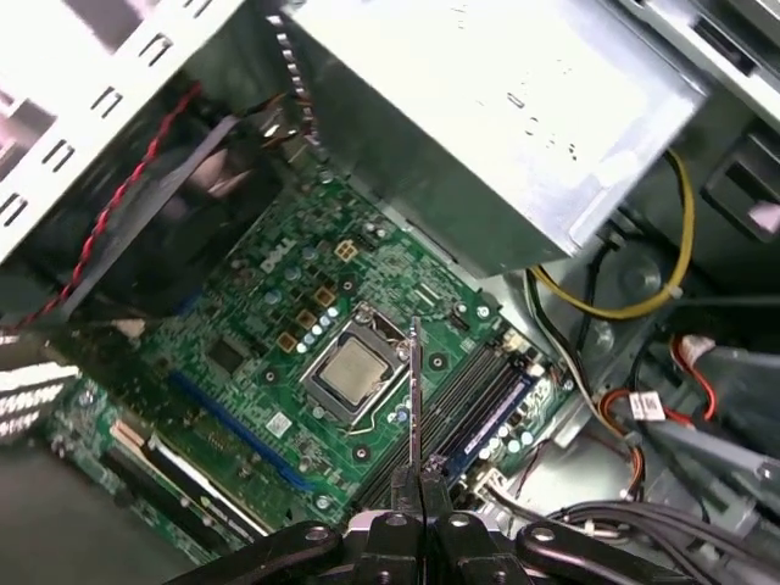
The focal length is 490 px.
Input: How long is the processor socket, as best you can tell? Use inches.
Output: 2.6
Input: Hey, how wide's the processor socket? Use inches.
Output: 1.9
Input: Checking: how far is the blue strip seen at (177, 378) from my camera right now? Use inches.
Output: 11.7
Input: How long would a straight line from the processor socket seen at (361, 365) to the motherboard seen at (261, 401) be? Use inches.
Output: 2.7
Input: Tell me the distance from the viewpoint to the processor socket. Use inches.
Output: 11.8
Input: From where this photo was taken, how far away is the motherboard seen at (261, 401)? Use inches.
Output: 12.0
